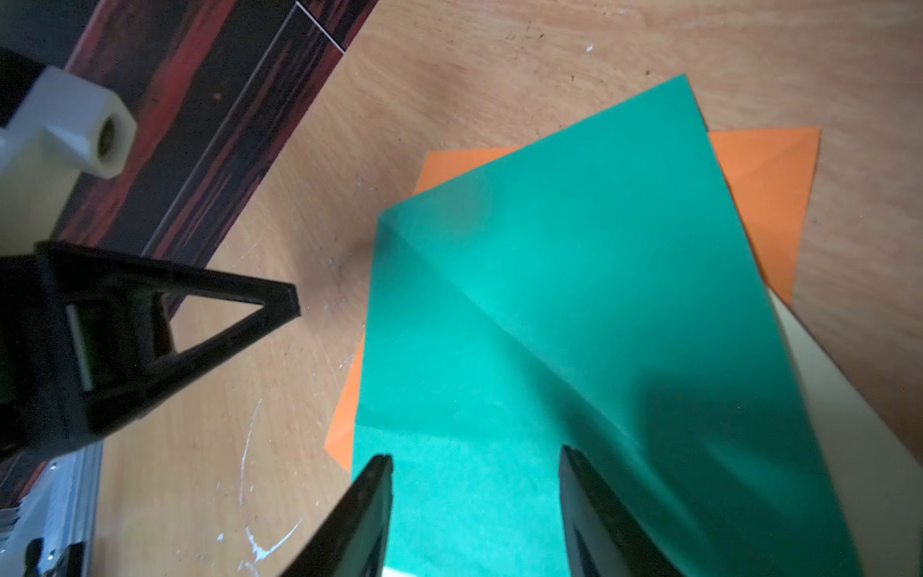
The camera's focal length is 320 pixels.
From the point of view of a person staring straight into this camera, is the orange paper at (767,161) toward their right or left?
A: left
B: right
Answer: A
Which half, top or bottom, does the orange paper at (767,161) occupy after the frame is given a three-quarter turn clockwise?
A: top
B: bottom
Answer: A
